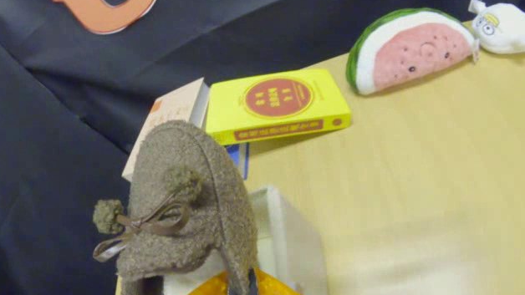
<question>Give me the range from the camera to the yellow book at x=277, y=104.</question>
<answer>49.0 cm.</answer>
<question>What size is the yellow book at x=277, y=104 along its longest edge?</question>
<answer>26.0 cm.</answer>
